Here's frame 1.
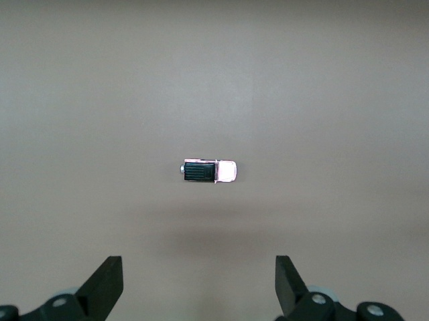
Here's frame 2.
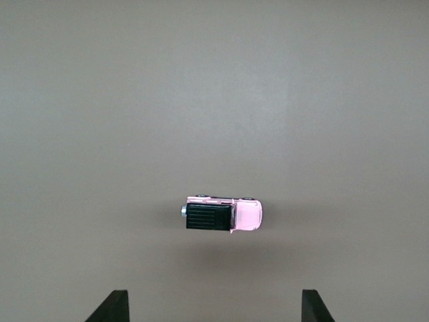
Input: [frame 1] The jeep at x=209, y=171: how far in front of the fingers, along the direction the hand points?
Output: 44 cm
